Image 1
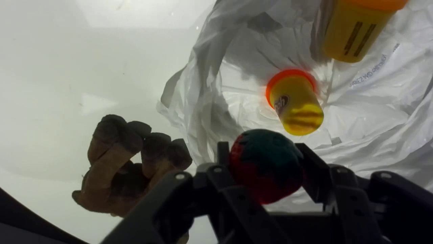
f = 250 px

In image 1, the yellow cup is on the right.
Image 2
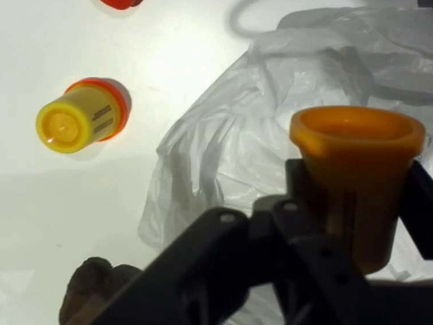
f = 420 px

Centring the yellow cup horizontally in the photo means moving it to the right.
